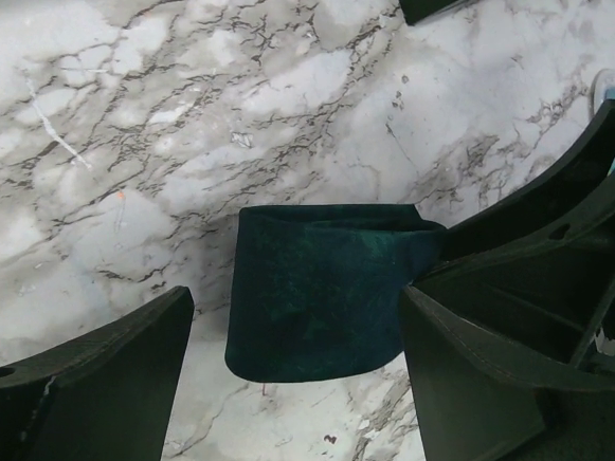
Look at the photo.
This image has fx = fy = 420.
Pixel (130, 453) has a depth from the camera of 9.8 cm.
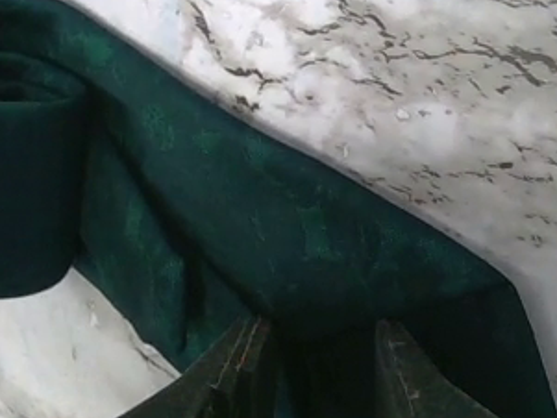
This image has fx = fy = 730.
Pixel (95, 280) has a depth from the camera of 20.5 cm.
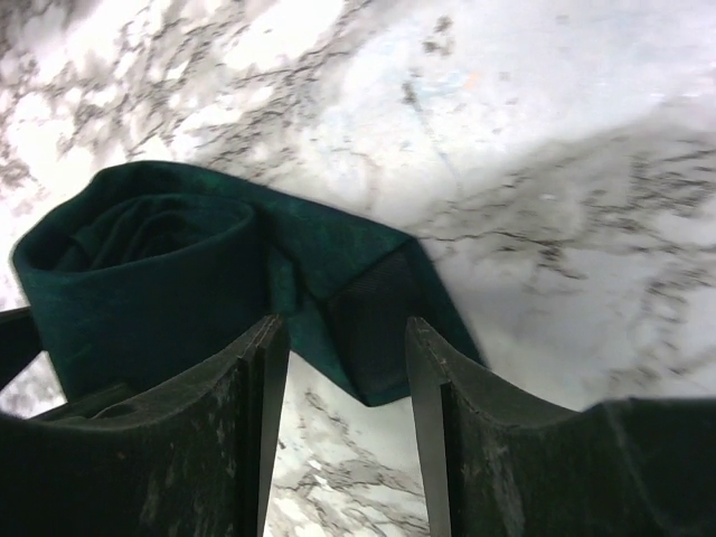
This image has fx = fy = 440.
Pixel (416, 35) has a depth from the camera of 14.6 cm.
